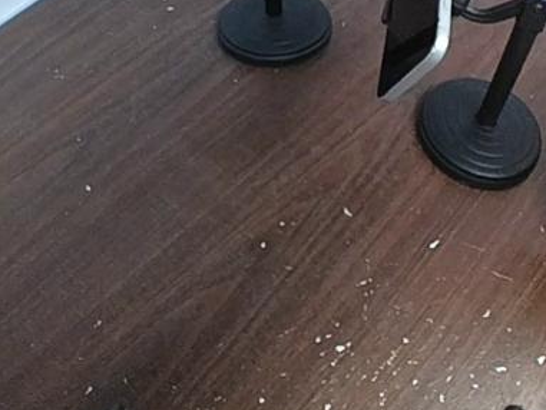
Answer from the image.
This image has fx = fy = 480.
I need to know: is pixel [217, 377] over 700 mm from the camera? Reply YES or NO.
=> NO
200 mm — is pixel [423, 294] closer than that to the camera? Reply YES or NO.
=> NO
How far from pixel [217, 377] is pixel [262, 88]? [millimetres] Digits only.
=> 247
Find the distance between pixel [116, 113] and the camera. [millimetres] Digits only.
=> 410
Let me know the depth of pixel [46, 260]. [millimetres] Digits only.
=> 343
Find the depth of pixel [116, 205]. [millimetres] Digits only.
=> 364
